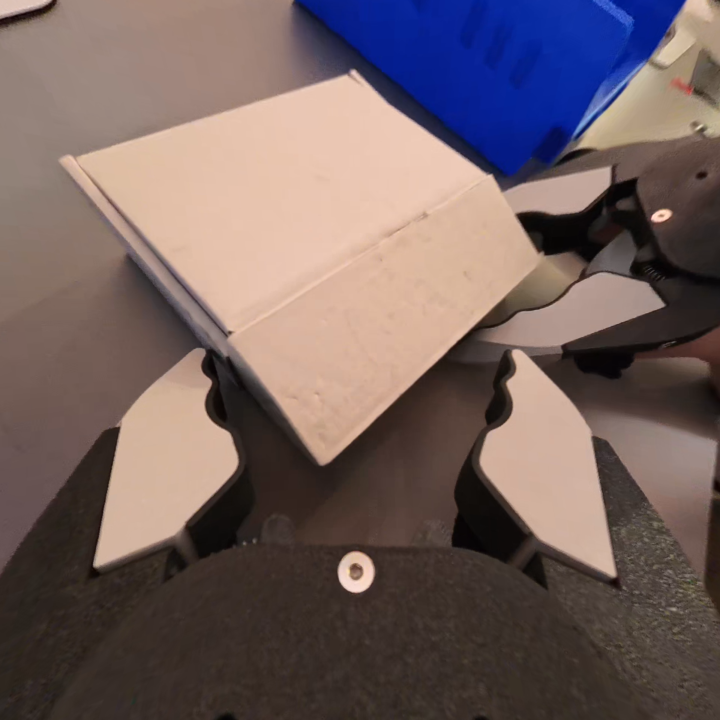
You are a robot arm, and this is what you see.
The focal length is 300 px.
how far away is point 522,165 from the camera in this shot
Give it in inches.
Around 10.9 in.
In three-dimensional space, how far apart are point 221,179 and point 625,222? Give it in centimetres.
Around 19.0 cm.
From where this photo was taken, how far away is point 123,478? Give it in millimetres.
Around 67 mm.
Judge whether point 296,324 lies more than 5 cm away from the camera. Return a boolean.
True
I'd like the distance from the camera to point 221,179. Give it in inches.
Around 4.6 in.
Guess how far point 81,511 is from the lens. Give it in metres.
Around 0.061 m.
